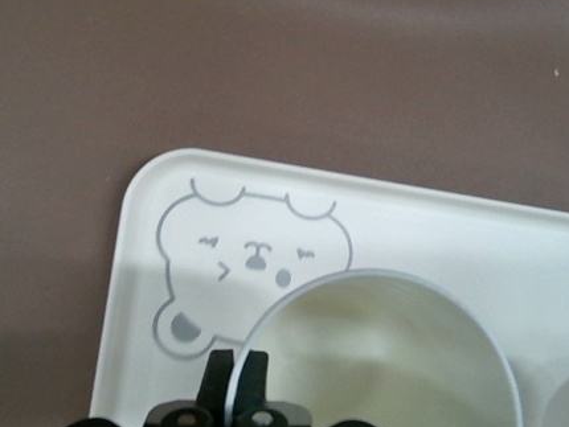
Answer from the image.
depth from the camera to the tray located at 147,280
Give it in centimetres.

approximately 25.1 cm

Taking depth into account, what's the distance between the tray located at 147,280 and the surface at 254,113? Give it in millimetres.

approximately 103 mm

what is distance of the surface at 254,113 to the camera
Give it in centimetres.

approximately 27.2 cm

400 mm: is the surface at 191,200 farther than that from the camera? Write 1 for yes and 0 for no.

0

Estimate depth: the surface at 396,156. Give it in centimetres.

approximately 29.0 cm

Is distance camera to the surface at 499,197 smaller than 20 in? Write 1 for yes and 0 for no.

1

